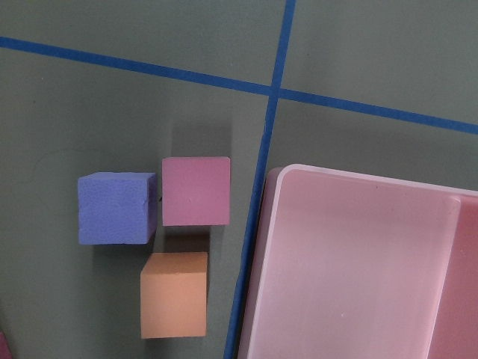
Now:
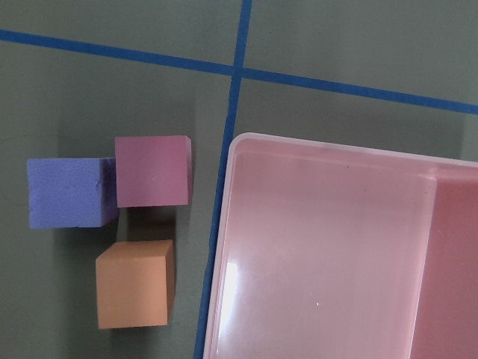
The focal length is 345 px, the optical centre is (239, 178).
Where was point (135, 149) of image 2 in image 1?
[181, 171]
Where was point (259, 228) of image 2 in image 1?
[290, 243]
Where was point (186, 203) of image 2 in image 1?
[227, 223]
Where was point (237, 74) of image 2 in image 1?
[274, 94]
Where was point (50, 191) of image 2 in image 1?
[99, 209]
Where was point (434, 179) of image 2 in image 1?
[458, 200]
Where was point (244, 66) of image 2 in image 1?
[281, 86]
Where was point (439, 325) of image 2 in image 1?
[457, 339]
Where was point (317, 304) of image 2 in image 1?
[342, 315]
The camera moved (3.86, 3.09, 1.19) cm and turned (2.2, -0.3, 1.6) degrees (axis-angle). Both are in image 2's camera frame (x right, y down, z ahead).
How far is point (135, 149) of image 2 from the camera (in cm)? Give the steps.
Match in image 1: (181, 171)
Lens distortion: small
Corrected for the turn = (181, 171) rotated by (-2.2, 0.3, -1.6) degrees = (183, 186)
Shift in x = 183 − 135 = 48 px
Pixels from centre = 183 − 239 = -56 px
Depth = (focal length × move right − pixels from centre × move ahead) / shift = (345 × 3.86 − (-56) × 1.19) / 48 = (1331.7 − (-66.64)) / 48 = 1398.34 / 48 = 29.1 cm
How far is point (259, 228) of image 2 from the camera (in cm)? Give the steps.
Match in image 1: (290, 243)
Lens distortion: small
Corrected for the turn = (290, 243) rotated by (-2.2, 0.3, -1.6) degrees = (294, 255)
Shift in x = 294 − 259 = 35 px
Pixels from centre = 294 − 239 = 55 px
Depth = (focal length × move right − pixels from centre × move ahead) / shift = (345 × 3.86 − 55 × 1.19) / 35 = (1331.7 − 65.45) / 35 = 1266.25 / 35 = 36.2 cm
